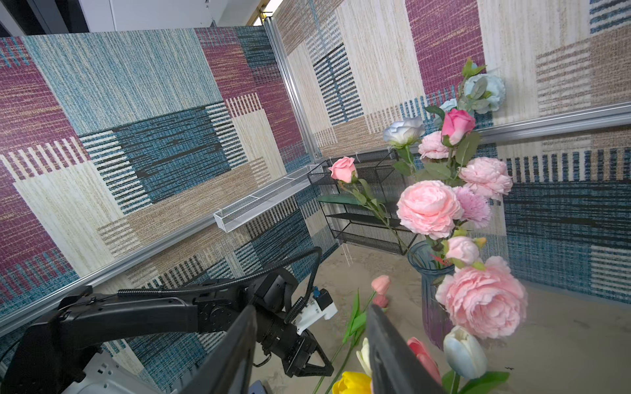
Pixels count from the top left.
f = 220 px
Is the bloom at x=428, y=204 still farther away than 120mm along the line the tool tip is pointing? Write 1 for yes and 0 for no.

1

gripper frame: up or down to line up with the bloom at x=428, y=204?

Down

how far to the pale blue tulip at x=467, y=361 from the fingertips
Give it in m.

0.206m

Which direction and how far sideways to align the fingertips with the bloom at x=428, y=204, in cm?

Right by 14.5cm

